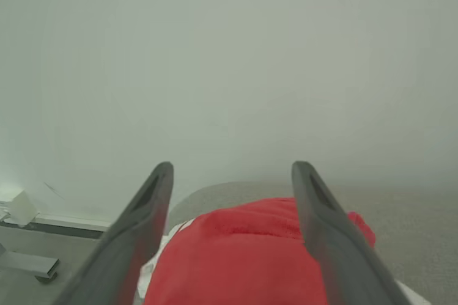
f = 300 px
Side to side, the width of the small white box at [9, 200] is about 115 millimeters.
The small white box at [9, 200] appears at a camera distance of 744 millimeters.
